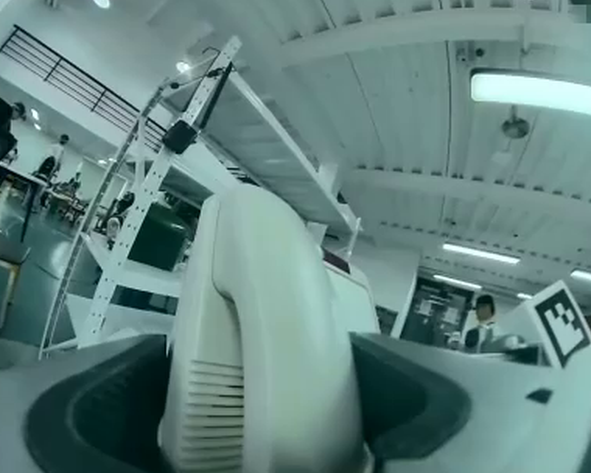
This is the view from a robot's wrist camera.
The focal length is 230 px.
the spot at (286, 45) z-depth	152.1 cm.
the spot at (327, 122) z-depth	239.6 cm.
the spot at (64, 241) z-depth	253.9 cm.
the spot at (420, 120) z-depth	193.1 cm.
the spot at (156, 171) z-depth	62.0 cm.
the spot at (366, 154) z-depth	280.0 cm.
